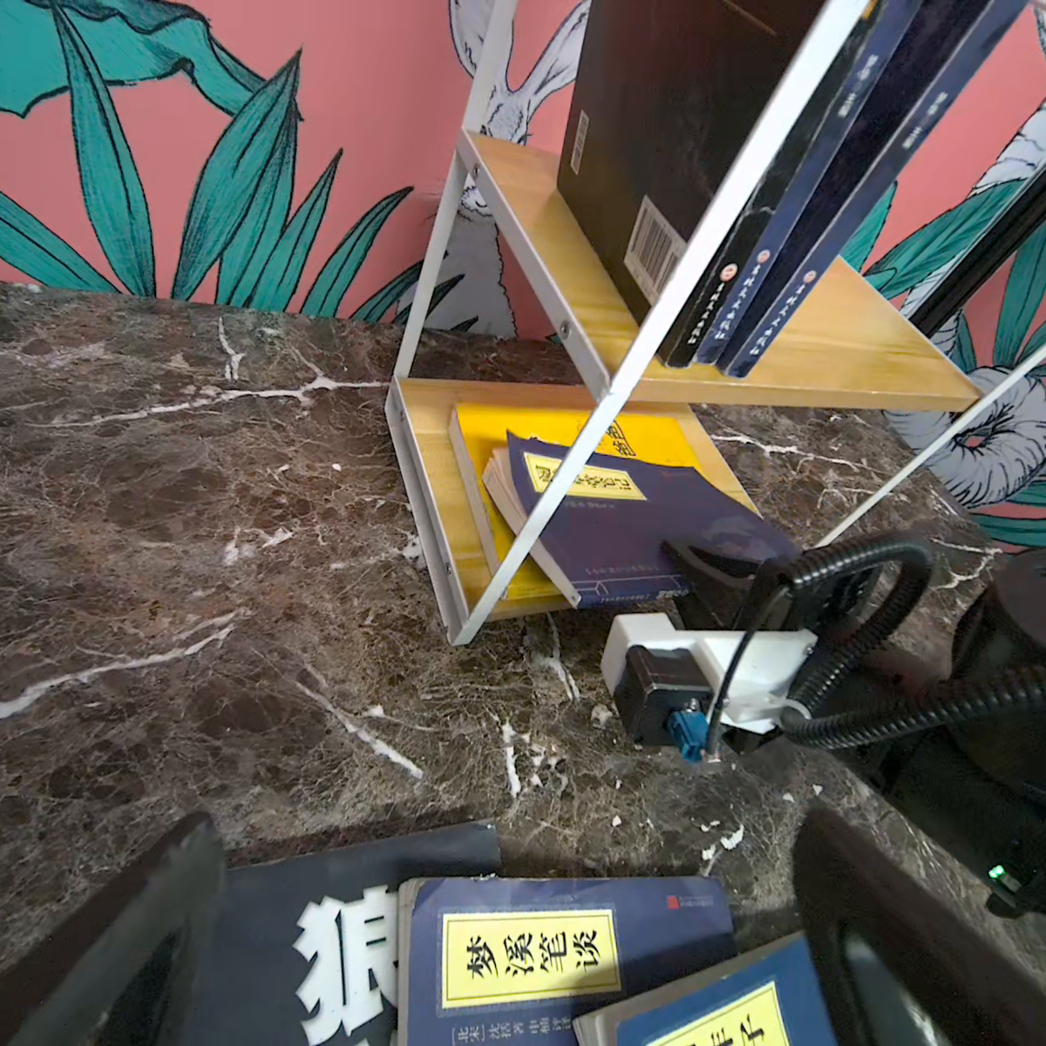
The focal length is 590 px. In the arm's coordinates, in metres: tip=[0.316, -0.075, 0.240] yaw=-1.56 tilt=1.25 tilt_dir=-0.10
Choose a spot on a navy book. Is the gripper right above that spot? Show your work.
Navy book: at (953, 34)
Spot straight below the gripper: (334, 1006)
Gap right in the image ≈ 0.111 m
Gap up in the image ≈ 0.187 m
Image right, in the arm's axes = (cos(yaw), sin(yaw)) = (cos(-1.56), sin(-1.56)) = (0.011, -1.000)
Image up, in the arm's axes = (-sin(yaw), cos(yaw)) = (1.000, 0.011)
Move = gap right * image right + gap up * image up = 0.111 * (0.011, -1.000) + 0.187 * (1.000, 0.011) = (0.188, -0.109) m
New position = tip + move = (0.316, -0.075) + (0.188, -0.109) = (0.504, -0.184) m
Distance to move = sqrt(0.188^2 + (-0.109)^2) = 0.217 m
Lined up (within 0.02 m)? 0.217 >= 0.02, so no
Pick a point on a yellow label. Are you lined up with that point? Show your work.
Yellow label: at (517, 956)
Spot straight below the gripper: (334, 1006)
Gap right in the image ≈ 0.077 m
Gap up in the image ≈ 0.017 m
Image right, in the arm's axes = (cos(yaw), sin(yaw)) = (cos(-1.56), sin(-1.56)) = (0.011, -1.000)
Image up, in the arm's axes = (-sin(yaw), cos(yaw)) = (1.000, 0.011)
Move = gap right * image right + gap up * image up = 0.077 * (0.011, -1.000) + 0.017 * (1.000, 0.011) = (0.018, -0.077) m
New position = tip + move = (0.316, -0.075) + (0.018, -0.077) = (0.334, -0.152) m
Distance to move = sqrt(0.018^2 + (-0.077)^2) = 0.079 m
Lined up (within 0.02 m)? 0.079 >= 0.02, so no
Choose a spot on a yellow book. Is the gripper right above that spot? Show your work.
Yellow book: at (645, 438)
Spot straight below the gripper: (334, 1006)
Gap right in the image ≈ 0.183 m
Gap up in the image ≈ 0.340 m
Image right, in the arm's axes = (cos(yaw), sin(yaw)) = (cos(-1.56), sin(-1.56)) = (0.011, -1.000)
Image up, in the arm's axes = (-sin(yaw), cos(yaw)) = (1.000, 0.011)
Move = gap right * image right + gap up * image up = 0.183 * (0.011, -1.000) + 0.340 * (1.000, 0.011) = (0.342, -0.179) m
New position = tip + move = (0.316, -0.075) + (0.342, -0.179) = (0.658, -0.254) m
Distance to move = sqrt(0.342^2 + (-0.179)^2) = 0.386 m
Lined up (within 0.02 m)? 0.386 >= 0.02, so no
